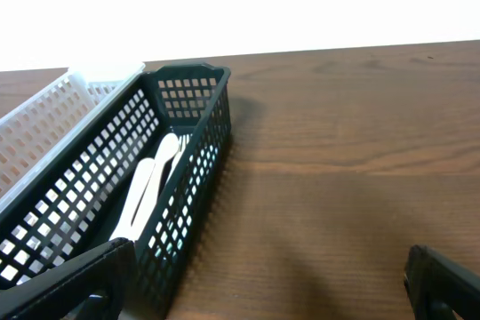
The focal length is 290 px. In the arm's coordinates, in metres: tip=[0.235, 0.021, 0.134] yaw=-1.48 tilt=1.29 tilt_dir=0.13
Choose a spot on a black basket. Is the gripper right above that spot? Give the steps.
Black basket: at (59, 220)
Spot straight below the gripper: below the image
Offset right in the image ≈ -0.203 m
Offset up in the image ≈ 0.106 m
Image right, in the arm's axes = (cos(yaw), sin(yaw)) = (cos(-1.48), sin(-1.48)) = (0.091, -0.996)
Image up, in the arm's axes = (-sin(yaw), cos(yaw)) = (0.996, 0.091)
Move = offset right × image right + offset up × image up = -0.203 × (0.091, -0.996) + 0.106 × (0.996, 0.091) = (0.087, 0.212) m
Goal = tip + move = (0.235, 0.021) + (0.087, 0.212) = (0.322, 0.233) m
Length of the move = √(0.087² + 0.212²) = 0.229 m
Lined up (within 0.02 m)? 0.229 ≥ 0.02, so no
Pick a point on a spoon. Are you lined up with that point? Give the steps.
Spoon: at (169, 143)
Spot straight below the gripper: below the image
Offset right in the image ≈ -0.152 m
Offset up in the image ≈ 0.249 m
Image right, in the arm's axes = (cos(yaw), sin(yaw)) = (cos(-1.48), sin(-1.48)) = (0.091, -0.996)
Image up, in the arm's axes = (-sin(yaw), cos(yaw)) = (0.996, 0.091)
Move = offset right × image right + offset up × image up = -0.152 × (0.091, -0.996) + 0.249 × (0.996, 0.091) = (0.234, 0.174) m
Goal = tip + move = (0.235, 0.021) + (0.234, 0.174) = (0.469, 0.195) m
Length of the move = √(0.234² + 0.174²) = 0.292 m
Lined up (within 0.02 m)? 0.292 ≥ 0.02, so no
